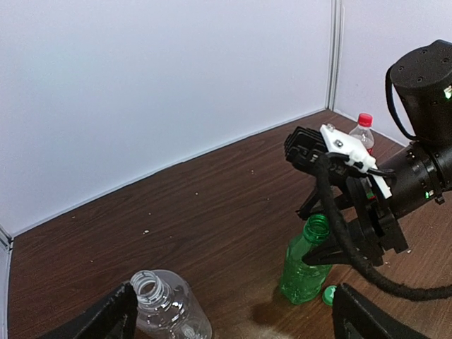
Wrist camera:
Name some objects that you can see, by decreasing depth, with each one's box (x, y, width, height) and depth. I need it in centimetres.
bottle with red cap: [349, 113, 25, 42]; 43.5 cm
clear plastic bottle: [131, 270, 81, 69]; 18.2 cm

